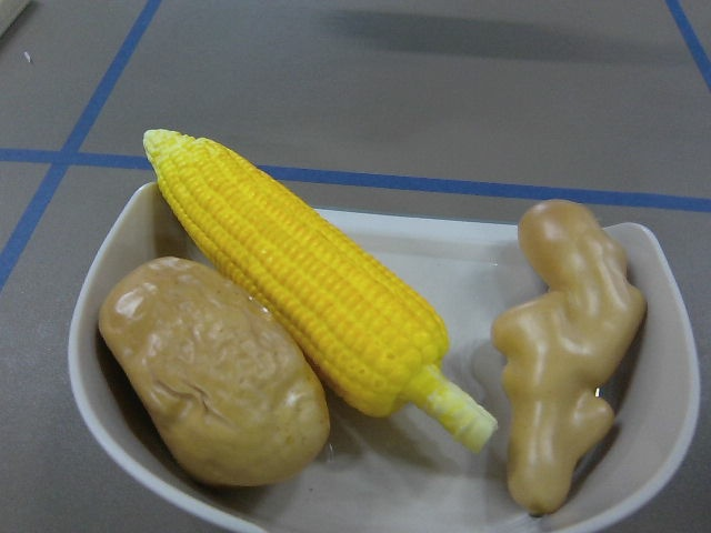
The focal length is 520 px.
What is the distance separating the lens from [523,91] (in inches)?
13.10

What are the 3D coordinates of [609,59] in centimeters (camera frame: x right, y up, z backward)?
(17.4, 14.5, -35.4)

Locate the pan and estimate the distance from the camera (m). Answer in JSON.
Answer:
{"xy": [467, 267], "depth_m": 0.252}

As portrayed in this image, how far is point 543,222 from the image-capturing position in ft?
0.741

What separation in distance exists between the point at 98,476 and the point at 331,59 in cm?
28.1

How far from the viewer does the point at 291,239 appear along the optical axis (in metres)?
0.199

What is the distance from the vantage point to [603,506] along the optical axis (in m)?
0.176

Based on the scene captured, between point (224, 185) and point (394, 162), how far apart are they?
11.4 centimetres

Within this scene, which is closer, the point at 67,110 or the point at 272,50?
the point at 67,110

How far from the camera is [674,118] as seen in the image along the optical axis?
0.320 m

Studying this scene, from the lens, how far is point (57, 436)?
0.678 feet

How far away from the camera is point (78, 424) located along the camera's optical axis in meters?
0.210

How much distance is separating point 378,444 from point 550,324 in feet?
0.275

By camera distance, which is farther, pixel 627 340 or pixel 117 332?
pixel 627 340

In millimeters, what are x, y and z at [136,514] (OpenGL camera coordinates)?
(-81, -91, -191)

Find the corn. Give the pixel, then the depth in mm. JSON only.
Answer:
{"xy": [310, 301], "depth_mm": 186}

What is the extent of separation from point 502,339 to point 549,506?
0.062m

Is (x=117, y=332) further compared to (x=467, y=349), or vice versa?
(x=467, y=349)

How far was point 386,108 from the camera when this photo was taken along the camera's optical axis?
32.2 centimetres
